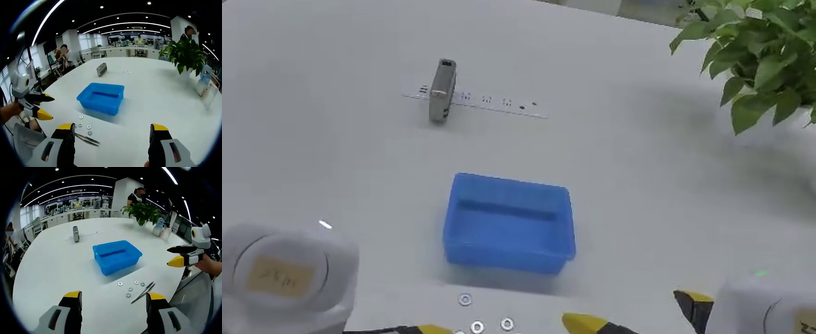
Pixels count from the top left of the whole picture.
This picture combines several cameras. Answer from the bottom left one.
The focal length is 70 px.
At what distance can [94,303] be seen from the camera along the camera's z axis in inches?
6.55

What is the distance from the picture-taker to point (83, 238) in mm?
421

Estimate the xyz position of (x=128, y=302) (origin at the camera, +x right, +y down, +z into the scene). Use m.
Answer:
(0.037, 0.130, 0.178)

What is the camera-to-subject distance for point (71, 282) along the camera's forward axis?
0.20 m

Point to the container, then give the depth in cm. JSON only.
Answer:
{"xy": [117, 255], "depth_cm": 32.7}

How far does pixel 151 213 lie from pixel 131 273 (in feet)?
1.93

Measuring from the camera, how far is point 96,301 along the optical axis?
0.17m

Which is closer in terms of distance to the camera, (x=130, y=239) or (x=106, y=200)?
(x=130, y=239)

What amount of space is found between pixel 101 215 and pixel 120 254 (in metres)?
3.33

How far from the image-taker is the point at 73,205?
3.18m

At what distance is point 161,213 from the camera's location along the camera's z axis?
11.877 ft

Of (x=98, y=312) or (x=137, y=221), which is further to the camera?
(x=137, y=221)

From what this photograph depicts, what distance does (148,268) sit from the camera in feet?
0.97

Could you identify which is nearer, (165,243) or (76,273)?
(76,273)

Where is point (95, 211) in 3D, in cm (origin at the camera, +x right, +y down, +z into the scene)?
(-69.0, -156.2, 211.0)

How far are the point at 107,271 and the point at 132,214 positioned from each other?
0.61 meters

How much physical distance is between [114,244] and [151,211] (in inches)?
20.95

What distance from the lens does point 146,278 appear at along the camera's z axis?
0.25 metres
